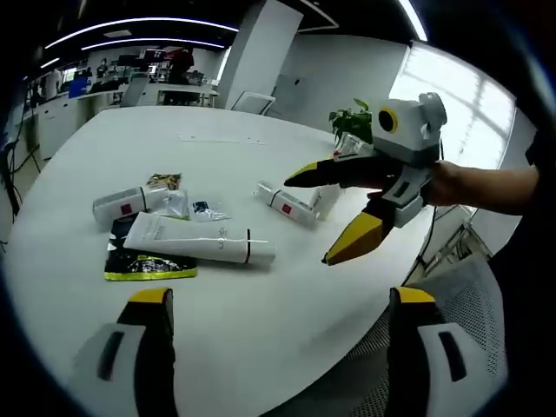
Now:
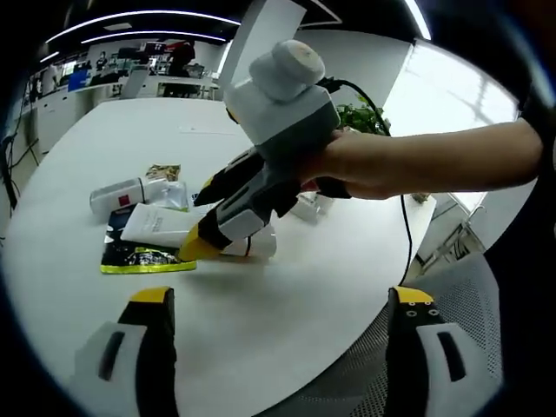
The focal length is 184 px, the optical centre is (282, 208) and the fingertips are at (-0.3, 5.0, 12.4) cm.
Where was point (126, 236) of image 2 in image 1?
[129, 244]
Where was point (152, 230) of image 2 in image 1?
[154, 238]
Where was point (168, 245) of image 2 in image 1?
[170, 253]
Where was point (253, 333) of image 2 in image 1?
[252, 337]
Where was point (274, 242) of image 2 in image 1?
[273, 249]
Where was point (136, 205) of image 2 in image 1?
[138, 214]
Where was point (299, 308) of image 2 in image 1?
[298, 313]
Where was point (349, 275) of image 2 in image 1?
[349, 280]
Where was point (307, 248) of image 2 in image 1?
[307, 254]
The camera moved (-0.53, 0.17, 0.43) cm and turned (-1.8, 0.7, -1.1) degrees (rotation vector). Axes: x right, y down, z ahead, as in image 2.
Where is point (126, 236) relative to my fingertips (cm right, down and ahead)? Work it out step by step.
In image 1: (129, 244)
Lens distortion: too large to triangulate
Depth by eye: about 15.3 cm
Right of the camera: about -17.9 cm
Down from the camera: about 3.3 cm
Offset = (right, down, depth) - fingertips = (-17.9, 3.3, 15.3) - (-0.3, 5.0, 12.4) = (-17.6, -1.7, 2.9) cm
If I closed now, would that point be between the fingertips? no
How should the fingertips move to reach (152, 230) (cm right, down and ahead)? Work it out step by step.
In image 1: (154, 238)
Lens distortion: too large to triangulate
Depth by eye: about 16.9 cm
Right of the camera: about -14.6 cm
Down from the camera: about 2.5 cm
Offset = (right, down, depth) - fingertips = (-14.6, 2.5, 16.9) - (-0.3, 5.0, 12.4) = (-14.3, -2.5, 4.5) cm
If I closed now, would that point be between the fingertips? no
